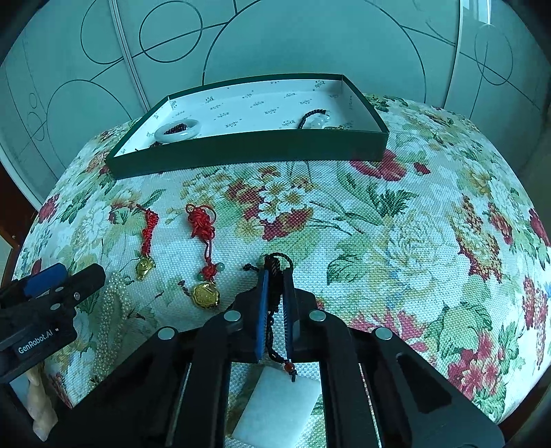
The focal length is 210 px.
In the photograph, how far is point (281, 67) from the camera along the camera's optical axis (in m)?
0.331

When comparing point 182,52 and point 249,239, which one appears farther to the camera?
point 182,52

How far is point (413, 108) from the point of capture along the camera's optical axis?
0.283 metres

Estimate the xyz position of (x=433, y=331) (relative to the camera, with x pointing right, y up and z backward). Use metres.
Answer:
(0.103, -0.071, -0.096)

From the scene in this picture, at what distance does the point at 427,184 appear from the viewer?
6.72 inches

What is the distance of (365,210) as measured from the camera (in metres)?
0.159

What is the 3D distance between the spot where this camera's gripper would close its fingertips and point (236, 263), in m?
0.032

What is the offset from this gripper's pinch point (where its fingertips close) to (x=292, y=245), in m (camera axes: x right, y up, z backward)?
(0.010, 0.021, -0.018)

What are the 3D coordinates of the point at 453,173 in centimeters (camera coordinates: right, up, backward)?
(20.7, 5.7, -17.9)

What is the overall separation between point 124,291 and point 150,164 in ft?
0.471

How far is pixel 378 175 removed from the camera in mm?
182

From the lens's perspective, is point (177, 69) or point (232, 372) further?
point (177, 69)

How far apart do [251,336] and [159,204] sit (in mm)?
167

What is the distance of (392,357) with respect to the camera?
5.2 centimetres

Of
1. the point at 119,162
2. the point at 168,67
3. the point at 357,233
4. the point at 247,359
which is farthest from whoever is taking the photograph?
the point at 168,67

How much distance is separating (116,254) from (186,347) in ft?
0.483

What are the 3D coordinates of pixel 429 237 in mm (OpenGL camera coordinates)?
(123, -12, -137)

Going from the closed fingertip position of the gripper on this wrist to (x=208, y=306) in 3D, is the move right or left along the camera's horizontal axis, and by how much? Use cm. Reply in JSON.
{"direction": "left", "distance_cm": 4.3}

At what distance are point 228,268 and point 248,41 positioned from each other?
0.400 m

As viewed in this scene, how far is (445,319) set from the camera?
98 mm

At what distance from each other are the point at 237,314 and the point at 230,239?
82 millimetres

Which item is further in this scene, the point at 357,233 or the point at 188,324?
the point at 357,233

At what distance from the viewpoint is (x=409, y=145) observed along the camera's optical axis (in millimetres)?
211

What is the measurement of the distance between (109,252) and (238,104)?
28.5 cm

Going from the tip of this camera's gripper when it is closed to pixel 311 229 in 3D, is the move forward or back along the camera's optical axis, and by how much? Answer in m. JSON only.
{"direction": "forward", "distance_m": 0.024}

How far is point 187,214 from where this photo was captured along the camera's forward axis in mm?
174

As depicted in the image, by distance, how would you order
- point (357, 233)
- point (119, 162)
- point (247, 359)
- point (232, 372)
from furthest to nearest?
1. point (119, 162)
2. point (357, 233)
3. point (232, 372)
4. point (247, 359)
